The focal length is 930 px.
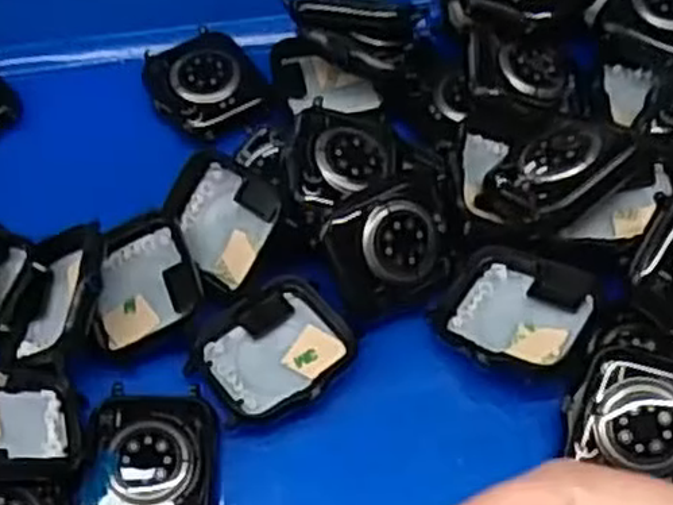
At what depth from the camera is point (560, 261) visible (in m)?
0.281

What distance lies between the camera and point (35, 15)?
0.362m

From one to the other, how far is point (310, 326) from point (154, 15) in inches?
6.84

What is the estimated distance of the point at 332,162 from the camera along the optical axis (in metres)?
0.282

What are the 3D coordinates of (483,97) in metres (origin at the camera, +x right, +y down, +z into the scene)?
(0.047, -0.050, 0.310)

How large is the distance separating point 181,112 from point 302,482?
132mm

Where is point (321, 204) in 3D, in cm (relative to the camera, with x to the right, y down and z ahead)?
(-0.5, -1.4, 27.5)

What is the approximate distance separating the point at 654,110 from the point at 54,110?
0.201 metres

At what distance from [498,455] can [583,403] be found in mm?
29

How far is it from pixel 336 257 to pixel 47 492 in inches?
4.09

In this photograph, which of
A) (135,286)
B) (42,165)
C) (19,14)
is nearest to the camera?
(135,286)

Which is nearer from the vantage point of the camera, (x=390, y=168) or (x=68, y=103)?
(x=390, y=168)

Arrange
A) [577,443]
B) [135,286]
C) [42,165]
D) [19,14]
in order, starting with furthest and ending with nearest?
[19,14]
[42,165]
[135,286]
[577,443]

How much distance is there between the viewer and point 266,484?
0.258m

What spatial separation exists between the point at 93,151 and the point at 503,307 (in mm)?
149

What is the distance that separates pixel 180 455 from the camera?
24.7cm

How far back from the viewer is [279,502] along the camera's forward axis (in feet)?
0.842

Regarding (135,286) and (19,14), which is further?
(19,14)

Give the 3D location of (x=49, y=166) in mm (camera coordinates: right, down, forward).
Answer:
(-98, -29, 313)

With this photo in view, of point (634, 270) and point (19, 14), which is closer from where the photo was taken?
point (634, 270)

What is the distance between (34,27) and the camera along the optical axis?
0.361 metres

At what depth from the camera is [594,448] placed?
0.250 metres

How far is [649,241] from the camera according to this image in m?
0.265
